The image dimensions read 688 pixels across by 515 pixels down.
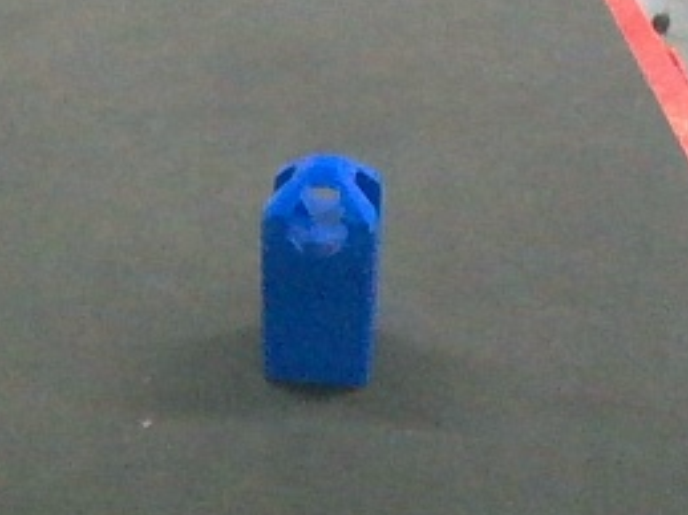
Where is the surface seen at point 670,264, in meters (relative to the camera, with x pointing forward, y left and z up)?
(0.565, -0.173, -0.003)

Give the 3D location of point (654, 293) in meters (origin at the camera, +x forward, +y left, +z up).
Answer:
(0.537, -0.157, -0.018)

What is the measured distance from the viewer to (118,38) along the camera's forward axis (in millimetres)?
839

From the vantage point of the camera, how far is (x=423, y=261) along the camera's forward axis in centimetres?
55.8

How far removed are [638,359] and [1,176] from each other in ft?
1.242

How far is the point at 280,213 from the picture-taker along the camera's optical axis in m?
0.417

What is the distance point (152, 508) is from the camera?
1.294 ft

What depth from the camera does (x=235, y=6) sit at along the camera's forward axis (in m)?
0.922

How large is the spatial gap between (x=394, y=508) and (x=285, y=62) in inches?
19.06

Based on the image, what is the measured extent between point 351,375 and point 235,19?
511 mm

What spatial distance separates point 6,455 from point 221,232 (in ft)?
0.643

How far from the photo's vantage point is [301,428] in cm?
43.5

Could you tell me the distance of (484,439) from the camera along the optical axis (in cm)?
43.3

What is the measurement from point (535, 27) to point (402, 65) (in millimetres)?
151

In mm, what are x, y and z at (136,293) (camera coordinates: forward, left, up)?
(518, 101, -17)

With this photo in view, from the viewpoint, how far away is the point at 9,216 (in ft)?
1.916

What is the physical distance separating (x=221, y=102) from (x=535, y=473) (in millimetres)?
408

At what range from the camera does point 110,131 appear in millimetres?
687
